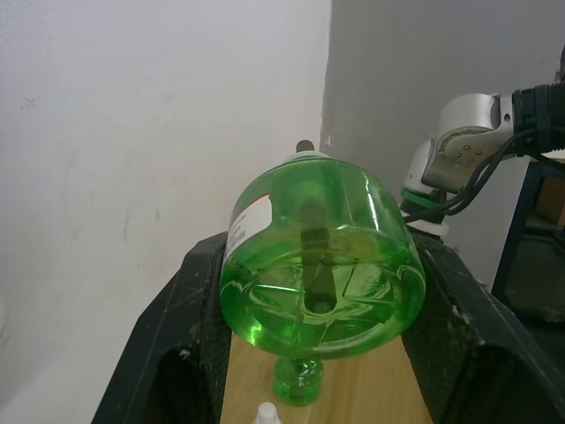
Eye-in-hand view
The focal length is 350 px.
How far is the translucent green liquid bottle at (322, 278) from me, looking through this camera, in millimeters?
about 68 mm
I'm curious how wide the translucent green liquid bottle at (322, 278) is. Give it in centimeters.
about 4.5 cm
